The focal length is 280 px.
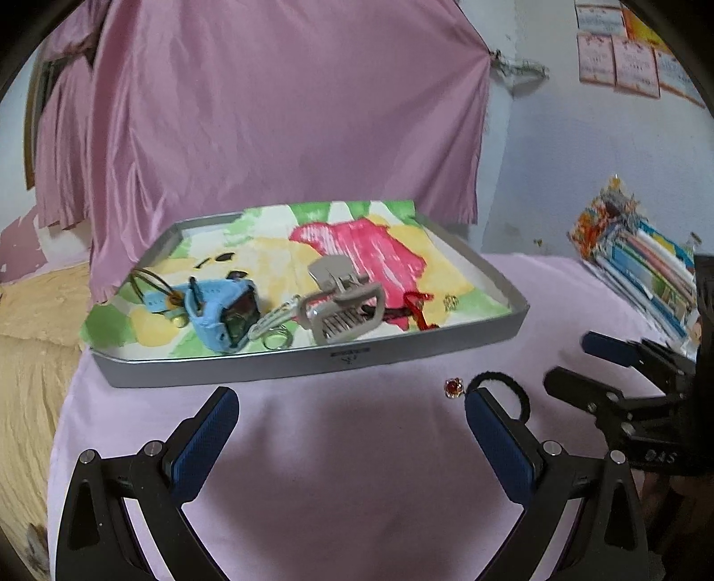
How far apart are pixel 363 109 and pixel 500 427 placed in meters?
1.047

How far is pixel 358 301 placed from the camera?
0.180 metres

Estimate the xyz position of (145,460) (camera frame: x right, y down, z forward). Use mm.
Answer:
(-60, 43, 53)

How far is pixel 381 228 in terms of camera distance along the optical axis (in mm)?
354

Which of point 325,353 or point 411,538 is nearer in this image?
point 411,538

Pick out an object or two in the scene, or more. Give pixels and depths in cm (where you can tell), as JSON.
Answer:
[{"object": "grey tray", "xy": [313, 364], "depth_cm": 16.5}, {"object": "ring", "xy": [277, 342]}, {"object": "yellow blanket", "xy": [31, 331]}, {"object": "pink curtain", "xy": [286, 103], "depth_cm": 70.9}, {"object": "hair tie", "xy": [504, 389]}, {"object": "red cord", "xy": [415, 309]}]

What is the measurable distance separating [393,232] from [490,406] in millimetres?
298

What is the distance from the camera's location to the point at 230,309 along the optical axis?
168 millimetres

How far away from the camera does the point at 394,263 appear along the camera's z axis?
30.8cm

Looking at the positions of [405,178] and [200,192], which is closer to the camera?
[200,192]

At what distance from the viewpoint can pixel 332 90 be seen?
72.3cm

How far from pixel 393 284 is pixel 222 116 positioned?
863 millimetres

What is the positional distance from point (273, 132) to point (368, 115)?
1.135 feet

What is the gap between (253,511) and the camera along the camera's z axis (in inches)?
4.04

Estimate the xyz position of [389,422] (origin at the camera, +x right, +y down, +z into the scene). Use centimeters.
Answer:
(2.2, 6.6, 15.4)

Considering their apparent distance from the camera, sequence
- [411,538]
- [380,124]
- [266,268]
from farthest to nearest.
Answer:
[380,124], [266,268], [411,538]

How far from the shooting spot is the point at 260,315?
0.654 ft

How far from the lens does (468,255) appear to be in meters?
0.286
